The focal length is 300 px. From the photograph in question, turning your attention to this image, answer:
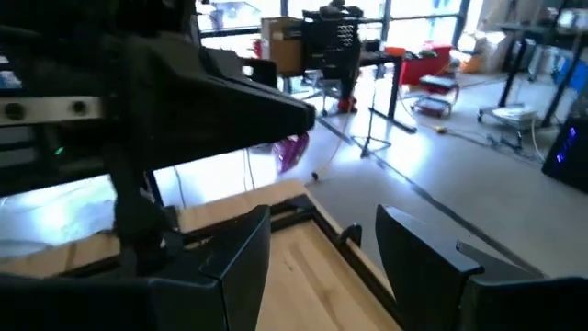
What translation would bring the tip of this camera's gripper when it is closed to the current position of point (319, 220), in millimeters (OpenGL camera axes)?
(37, -114, -616)

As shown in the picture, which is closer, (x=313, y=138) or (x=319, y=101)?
(x=313, y=138)

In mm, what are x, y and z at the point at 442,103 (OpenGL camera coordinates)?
(1654, 720, -3450)

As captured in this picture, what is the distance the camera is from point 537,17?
2.775 m

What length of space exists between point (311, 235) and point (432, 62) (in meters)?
3.820

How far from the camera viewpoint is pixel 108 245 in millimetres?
671

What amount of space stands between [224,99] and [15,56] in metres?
0.079

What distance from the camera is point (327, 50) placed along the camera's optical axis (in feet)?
7.262

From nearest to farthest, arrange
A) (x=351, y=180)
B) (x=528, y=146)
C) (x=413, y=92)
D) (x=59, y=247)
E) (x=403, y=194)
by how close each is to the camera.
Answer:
(x=59, y=247) → (x=403, y=194) → (x=351, y=180) → (x=528, y=146) → (x=413, y=92)

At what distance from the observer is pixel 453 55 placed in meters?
4.318

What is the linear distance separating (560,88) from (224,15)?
3.387m

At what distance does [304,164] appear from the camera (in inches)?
102.00

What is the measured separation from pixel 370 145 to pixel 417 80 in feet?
5.086

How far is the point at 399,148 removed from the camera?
2.810 m

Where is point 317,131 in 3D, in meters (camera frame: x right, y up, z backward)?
(0.185, 0.363, -3.145)

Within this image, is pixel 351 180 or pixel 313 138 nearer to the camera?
pixel 351 180

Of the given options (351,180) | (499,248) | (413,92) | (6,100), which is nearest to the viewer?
(6,100)

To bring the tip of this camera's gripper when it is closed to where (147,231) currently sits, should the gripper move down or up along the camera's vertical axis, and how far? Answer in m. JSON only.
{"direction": "down", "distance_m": 0.101}

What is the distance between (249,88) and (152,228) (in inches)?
19.60

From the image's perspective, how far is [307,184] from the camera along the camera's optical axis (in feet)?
7.695

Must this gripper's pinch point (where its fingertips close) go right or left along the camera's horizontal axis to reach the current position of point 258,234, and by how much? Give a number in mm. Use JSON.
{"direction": "left", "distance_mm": 22}

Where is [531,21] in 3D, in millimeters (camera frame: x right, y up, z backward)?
(2185, 1357, -2787)

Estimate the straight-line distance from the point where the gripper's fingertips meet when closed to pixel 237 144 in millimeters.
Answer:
54

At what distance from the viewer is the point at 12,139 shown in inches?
4.45

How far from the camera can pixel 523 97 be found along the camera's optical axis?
11.539ft

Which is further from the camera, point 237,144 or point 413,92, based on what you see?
point 413,92

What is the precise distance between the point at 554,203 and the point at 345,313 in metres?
2.324
